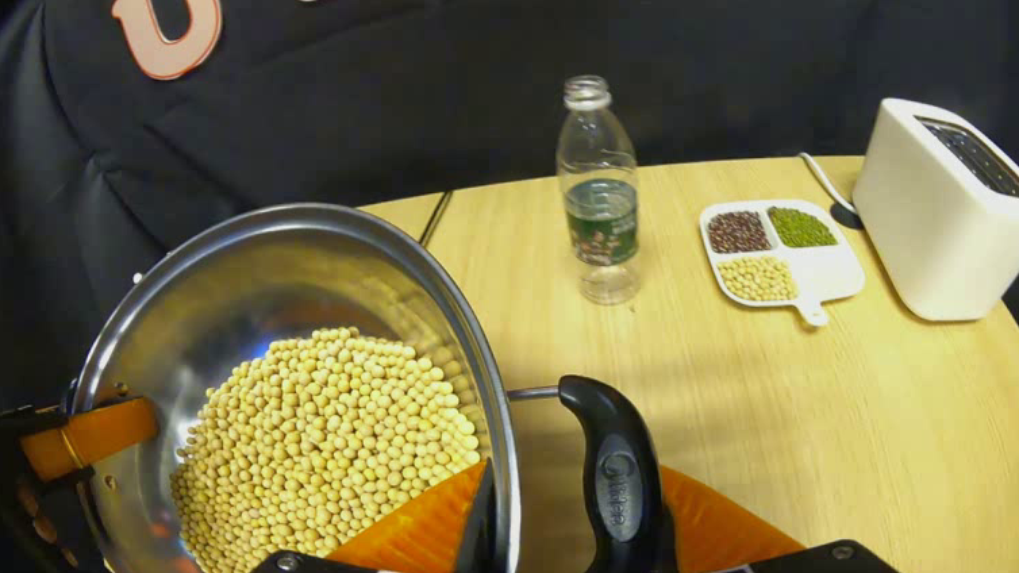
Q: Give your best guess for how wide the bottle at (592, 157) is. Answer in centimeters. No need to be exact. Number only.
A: 6
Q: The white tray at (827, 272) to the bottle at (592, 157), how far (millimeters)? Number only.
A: 281
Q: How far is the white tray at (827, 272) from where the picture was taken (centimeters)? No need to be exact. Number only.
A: 39
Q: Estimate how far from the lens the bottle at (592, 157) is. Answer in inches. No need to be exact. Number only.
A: 13
